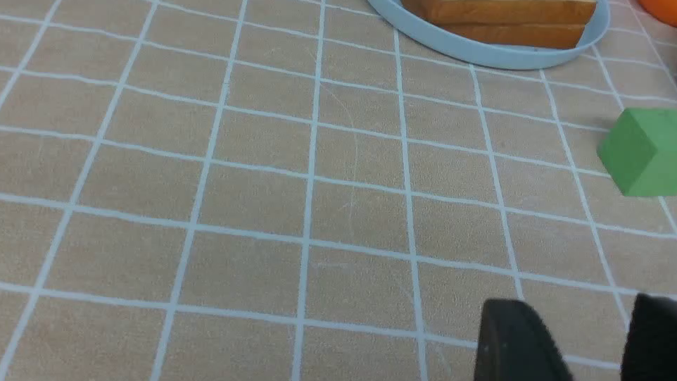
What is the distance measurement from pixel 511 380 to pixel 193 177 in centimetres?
21.6

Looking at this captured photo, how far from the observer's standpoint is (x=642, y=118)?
1.112 feet

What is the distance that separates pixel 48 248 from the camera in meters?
0.24

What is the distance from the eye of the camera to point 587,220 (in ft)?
1.07

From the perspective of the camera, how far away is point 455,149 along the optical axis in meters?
0.34

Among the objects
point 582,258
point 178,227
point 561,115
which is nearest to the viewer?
point 178,227

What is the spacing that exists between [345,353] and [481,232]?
99mm

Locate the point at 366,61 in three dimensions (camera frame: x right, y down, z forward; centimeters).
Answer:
(1.6, -7.6, 37.5)

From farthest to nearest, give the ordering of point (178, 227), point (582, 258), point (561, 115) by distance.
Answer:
1. point (561, 115)
2. point (582, 258)
3. point (178, 227)

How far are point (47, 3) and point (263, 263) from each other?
0.20 meters

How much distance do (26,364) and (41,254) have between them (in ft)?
0.15

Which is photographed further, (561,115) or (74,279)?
(561,115)

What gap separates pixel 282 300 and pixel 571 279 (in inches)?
5.36

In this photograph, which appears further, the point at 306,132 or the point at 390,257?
the point at 306,132

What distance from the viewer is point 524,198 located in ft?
1.07

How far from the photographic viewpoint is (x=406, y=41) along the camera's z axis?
401mm

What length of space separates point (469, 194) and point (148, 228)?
0.15 metres

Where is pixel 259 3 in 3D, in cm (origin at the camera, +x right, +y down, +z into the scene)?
(-4.9, -11.5, 39.1)

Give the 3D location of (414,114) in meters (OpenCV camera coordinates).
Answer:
(0.042, -0.042, 0.351)

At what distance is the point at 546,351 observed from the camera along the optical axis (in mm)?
97

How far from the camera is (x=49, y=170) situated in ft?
0.89

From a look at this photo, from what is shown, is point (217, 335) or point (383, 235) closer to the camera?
point (217, 335)

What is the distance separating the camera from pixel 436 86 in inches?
14.76
